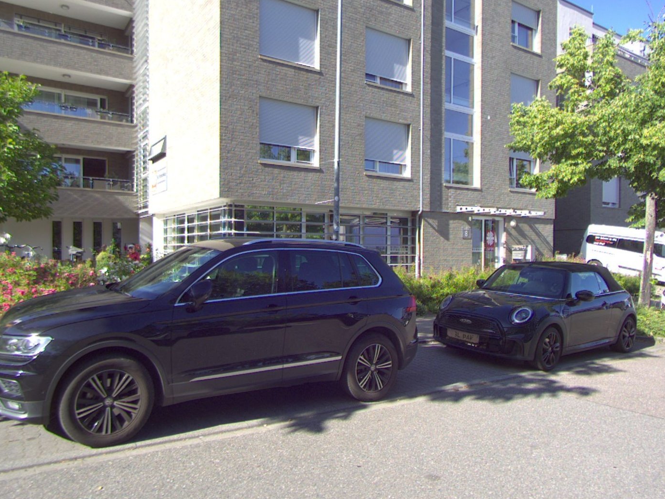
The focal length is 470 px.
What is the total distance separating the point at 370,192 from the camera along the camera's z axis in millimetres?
15854

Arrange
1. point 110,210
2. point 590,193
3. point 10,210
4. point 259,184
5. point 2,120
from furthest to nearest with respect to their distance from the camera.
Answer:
point 590,193
point 110,210
point 259,184
point 2,120
point 10,210

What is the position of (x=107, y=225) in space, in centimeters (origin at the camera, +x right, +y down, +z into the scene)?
(-1072, -111, 2160)

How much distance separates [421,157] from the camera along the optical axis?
1733cm

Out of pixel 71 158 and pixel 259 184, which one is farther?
pixel 71 158

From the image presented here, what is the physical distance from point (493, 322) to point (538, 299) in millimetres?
848

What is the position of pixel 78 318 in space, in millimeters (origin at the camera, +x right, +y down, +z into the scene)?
(-1924, 507, 3414)

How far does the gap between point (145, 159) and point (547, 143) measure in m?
14.6

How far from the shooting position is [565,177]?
38.7 feet

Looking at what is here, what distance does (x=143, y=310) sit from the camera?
12.2 feet

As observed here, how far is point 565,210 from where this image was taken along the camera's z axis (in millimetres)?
28931

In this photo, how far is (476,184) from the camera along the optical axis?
19082mm

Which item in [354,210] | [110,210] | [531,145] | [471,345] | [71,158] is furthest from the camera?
[71,158]

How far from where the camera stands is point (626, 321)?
8.74 metres

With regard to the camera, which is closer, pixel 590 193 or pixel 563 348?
pixel 563 348

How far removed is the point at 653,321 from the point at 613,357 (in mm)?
2915

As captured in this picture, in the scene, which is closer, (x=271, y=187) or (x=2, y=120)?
(x=2, y=120)

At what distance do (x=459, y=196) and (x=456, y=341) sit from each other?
12.1 metres

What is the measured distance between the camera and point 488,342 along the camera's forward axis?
22.4ft

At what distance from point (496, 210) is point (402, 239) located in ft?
14.8

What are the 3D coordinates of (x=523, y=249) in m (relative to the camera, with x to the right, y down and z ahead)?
(7.53, 0.00, 19.68)

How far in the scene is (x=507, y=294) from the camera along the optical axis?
7.44 m

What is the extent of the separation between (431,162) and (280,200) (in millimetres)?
6280
